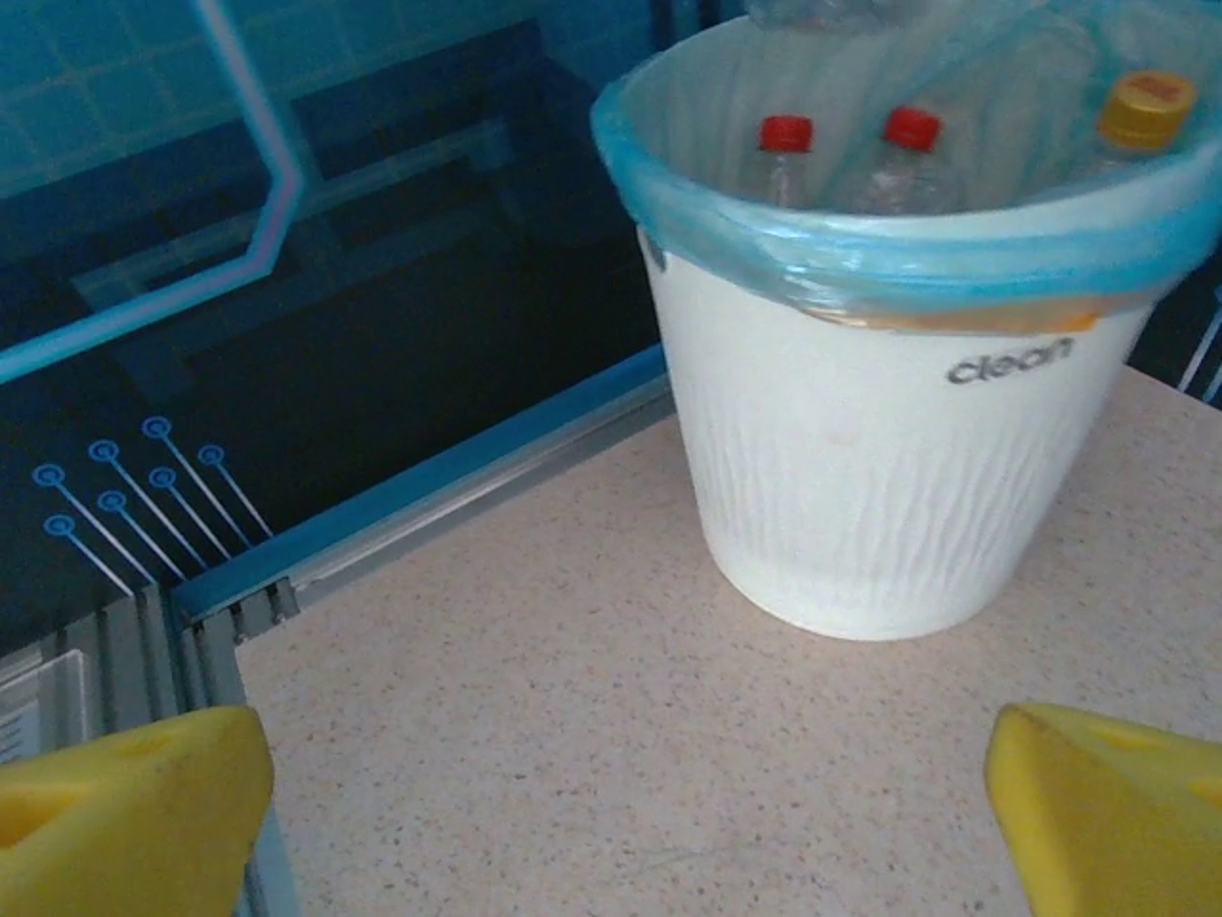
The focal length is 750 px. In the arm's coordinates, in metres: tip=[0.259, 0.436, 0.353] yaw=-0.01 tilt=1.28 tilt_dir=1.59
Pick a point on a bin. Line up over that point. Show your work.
Bin: pixel (879, 440)
Where the gripper would land: below the picture
Gap right in the picture: about 0.097 m
Gap up in the picture: about 0.202 m
Picture right, in the arm's axes = (cos(yaw), sin(yaw)) = (cos(-0.01), sin(-0.01)) = (1.000, -0.010)
Picture up, in the arm's axes = (-sin(yaw), cos(yaw)) = (0.010, 1.000)
Move = gap right * picture right + gap up * picture up = 0.097 * (1.000, -0.010) + 0.202 * (0.010, 1.000) = (0.099, 0.201) m
Goal = tip + move = (0.259, 0.436) + (0.099, 0.201) = (0.358, 0.637) m
Length of the move = sqrt(0.099^2 + 0.201^2) = 0.224 m
Lined up already (within 0.02 m)? 0.224 >= 0.02, so no
